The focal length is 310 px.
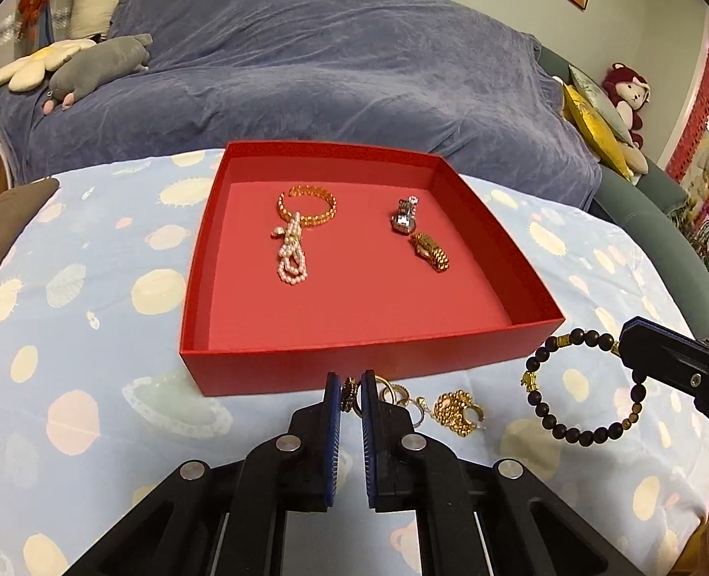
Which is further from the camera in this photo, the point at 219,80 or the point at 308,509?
the point at 219,80

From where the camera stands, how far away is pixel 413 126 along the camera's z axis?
75.4 centimetres

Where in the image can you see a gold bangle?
(307, 205)

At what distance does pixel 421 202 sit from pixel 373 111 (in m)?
0.525

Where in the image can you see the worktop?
(75, 370)

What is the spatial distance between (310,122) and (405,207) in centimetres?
55.6

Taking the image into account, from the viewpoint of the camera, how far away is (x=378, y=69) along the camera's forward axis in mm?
906

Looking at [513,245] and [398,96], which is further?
[398,96]

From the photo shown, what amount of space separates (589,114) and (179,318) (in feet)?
5.400

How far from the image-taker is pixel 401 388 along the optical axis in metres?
0.184

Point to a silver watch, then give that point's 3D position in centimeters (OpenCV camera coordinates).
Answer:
(405,215), at (5.1, -7.2, 30.1)

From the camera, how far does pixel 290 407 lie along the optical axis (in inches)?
6.46

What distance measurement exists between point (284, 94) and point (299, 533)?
83.7 centimetres

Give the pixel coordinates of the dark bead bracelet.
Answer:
(585, 385)

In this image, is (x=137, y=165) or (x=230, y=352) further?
(x=137, y=165)

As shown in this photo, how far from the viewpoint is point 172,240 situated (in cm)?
23.5

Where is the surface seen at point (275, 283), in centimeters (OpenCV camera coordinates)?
(-5.7, -0.4, 22.3)

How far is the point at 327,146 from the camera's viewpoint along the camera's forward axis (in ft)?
1.000

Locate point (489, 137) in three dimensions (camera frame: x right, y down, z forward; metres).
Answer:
(0.405, -0.459, 0.800)

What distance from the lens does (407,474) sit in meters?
0.068

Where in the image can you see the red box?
(367, 365)

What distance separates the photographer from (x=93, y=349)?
0.154 meters
